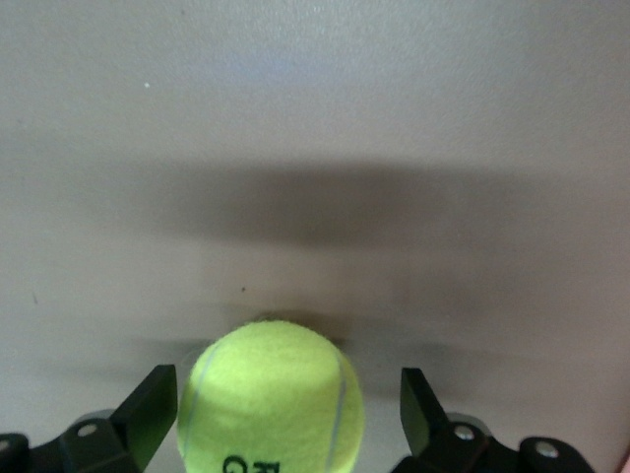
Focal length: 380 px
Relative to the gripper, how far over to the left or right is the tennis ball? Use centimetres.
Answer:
0.4 cm left
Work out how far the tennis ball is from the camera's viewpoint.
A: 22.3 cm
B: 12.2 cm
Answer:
B
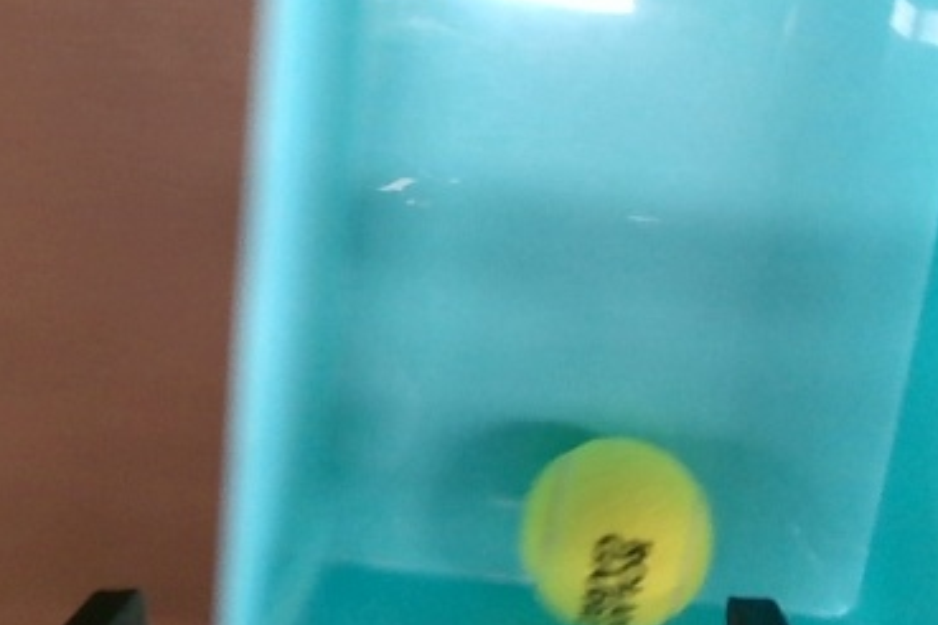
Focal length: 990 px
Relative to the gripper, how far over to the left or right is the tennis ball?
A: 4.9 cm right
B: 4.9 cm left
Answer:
A
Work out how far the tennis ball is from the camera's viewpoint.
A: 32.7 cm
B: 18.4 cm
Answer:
A
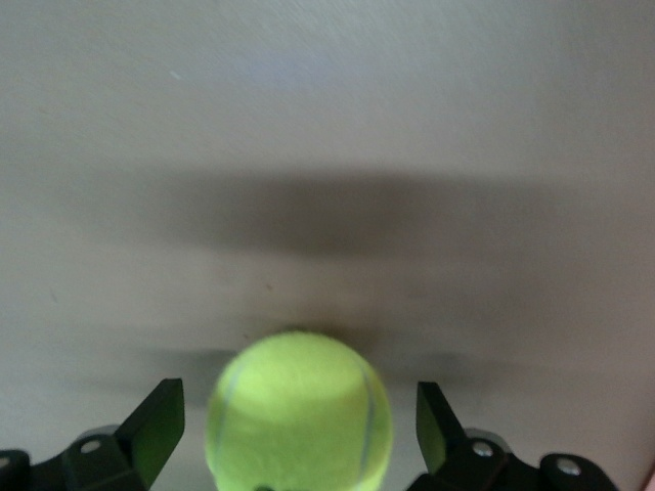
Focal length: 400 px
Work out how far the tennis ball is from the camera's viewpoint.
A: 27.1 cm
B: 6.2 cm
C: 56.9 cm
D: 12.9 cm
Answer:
D
